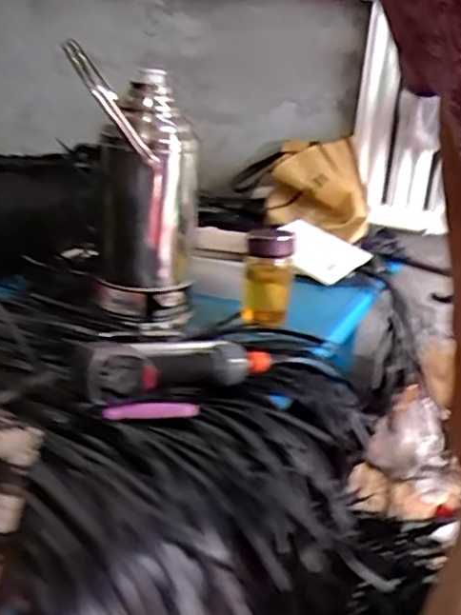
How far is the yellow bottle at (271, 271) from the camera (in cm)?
97.1
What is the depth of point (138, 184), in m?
0.86
